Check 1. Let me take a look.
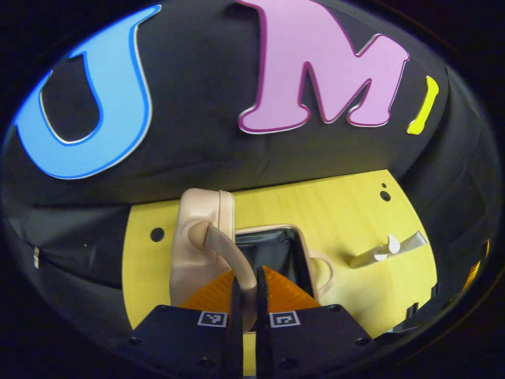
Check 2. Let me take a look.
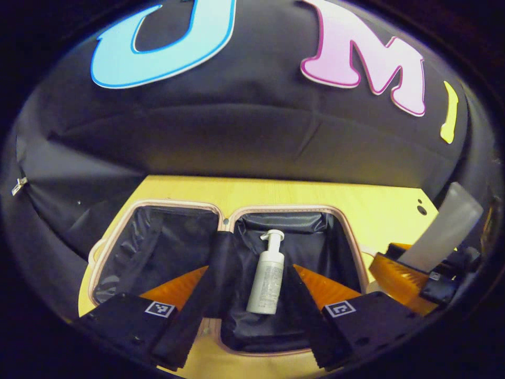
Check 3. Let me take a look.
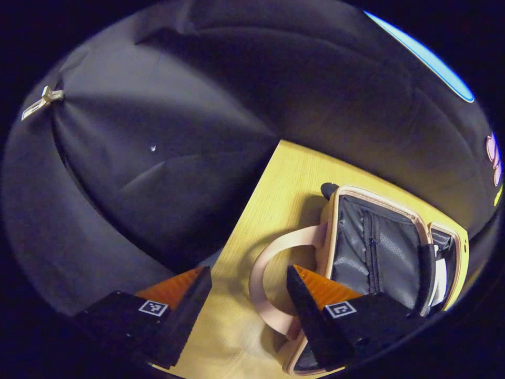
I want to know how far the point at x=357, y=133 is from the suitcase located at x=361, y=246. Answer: about 24.1 cm
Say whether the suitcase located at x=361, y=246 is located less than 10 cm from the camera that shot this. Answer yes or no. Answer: no
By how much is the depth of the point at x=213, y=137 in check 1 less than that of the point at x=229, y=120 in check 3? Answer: 4.5 cm
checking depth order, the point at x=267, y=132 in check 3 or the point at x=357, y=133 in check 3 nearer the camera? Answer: the point at x=357, y=133 in check 3
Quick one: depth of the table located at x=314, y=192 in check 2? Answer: about 47.5 cm
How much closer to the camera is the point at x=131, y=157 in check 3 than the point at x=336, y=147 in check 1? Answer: 9.9 cm
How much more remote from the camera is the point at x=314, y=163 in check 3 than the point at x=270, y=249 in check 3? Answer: about 17.1 cm
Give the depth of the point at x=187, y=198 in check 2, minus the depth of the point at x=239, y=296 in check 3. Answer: 27.8 cm
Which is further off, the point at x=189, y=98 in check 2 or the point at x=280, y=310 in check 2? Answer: the point at x=189, y=98 in check 2
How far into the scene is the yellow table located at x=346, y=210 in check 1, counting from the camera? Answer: about 49.7 cm
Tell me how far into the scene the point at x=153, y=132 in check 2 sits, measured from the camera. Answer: about 31.1 cm
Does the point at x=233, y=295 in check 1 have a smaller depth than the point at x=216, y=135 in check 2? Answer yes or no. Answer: yes
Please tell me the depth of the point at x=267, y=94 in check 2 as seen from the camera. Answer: about 25.0 cm
